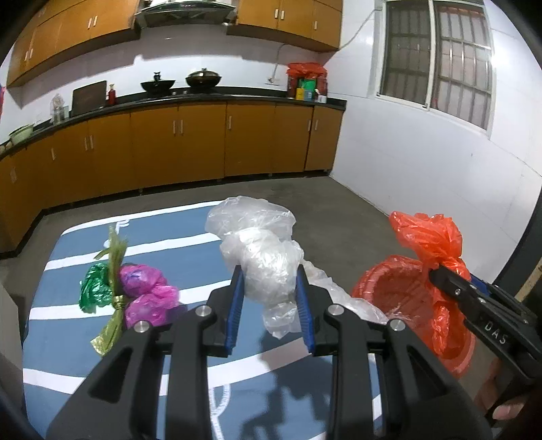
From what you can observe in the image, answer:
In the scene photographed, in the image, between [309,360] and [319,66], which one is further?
[319,66]

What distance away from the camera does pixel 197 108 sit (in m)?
1.337

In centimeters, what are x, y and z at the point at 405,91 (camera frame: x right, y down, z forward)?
(122.7, -117.3, 129.4)

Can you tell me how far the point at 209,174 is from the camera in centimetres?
169.2

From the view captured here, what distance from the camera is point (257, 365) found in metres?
0.208

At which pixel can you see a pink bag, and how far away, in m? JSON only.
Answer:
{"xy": [145, 298], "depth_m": 0.219}

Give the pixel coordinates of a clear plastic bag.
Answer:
[262,260]

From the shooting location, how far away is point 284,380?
0.192 meters

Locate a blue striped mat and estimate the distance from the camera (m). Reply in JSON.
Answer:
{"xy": [189, 257], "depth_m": 0.351}

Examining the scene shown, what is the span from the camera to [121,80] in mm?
1252

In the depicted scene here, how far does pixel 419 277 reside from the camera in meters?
0.366

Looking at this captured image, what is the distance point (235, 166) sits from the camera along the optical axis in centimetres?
174.2

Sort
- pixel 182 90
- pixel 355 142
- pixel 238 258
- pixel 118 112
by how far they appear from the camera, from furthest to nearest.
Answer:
pixel 355 142 > pixel 182 90 > pixel 118 112 > pixel 238 258

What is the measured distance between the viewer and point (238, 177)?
193.4cm

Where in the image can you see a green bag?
(95, 291)

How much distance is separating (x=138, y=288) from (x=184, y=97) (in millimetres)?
1517

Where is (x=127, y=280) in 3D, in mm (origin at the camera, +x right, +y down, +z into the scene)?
(-190, 79, 223)

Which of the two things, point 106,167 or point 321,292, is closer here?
point 321,292

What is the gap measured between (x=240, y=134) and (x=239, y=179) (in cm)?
45.3

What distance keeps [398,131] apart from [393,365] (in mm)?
1805

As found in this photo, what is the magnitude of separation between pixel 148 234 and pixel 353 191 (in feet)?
6.354
